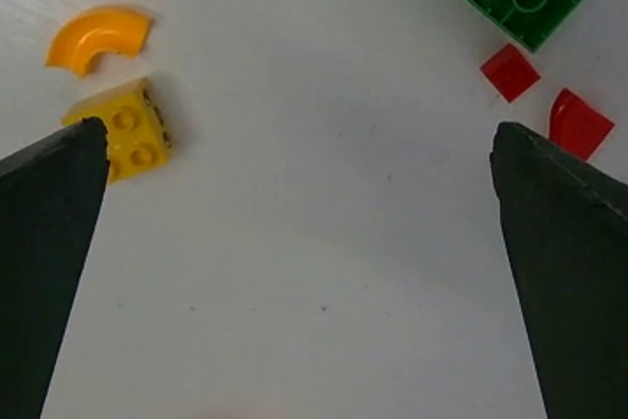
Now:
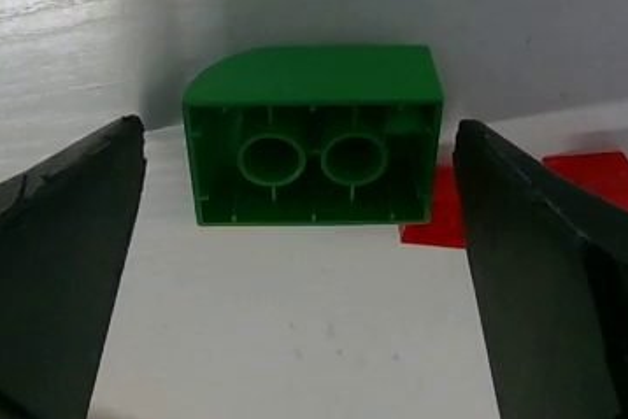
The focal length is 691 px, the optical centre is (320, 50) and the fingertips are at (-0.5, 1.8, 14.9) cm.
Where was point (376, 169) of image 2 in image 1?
[541, 3]
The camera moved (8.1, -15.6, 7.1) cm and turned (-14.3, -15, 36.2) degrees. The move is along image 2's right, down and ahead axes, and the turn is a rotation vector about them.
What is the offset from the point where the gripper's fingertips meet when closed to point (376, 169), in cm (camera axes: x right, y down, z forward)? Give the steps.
Match in image 1: (541, 3)
Lens distortion: small
Without the rotation = (541, 3) rotated by (14.3, 15, -36.2) degrees = (630, -397)
Parallax in y = -397 - 169 = -566 px
Pixels from centre = -397 - 50 = -447 px
Depth = (focal length * move down - pixels from centre * move ahead) / parallax = (691 * (-15.6) - (-447) * 7.1) / (-566) = (-10779.6 - (-3173.7)) / (-566) = -7605.9 / (-566) = 13.4 cm
Right of the camera = (x - centre x) * depth / focal length = (376 - 320) * 13.4 / 691 = 1.1 cm
Down from the camera = (y - centre y) * depth / focal length = (169 - 50) * 13.4 / 691 = 2.3 cm
From the fingertips = (right, down, depth) - fingertips = (1.1, 2.3, 13.4) - (-0.5, 1.8, 14.9) = (1.6, 0.5, -1.5) cm
Between the fingers? yes
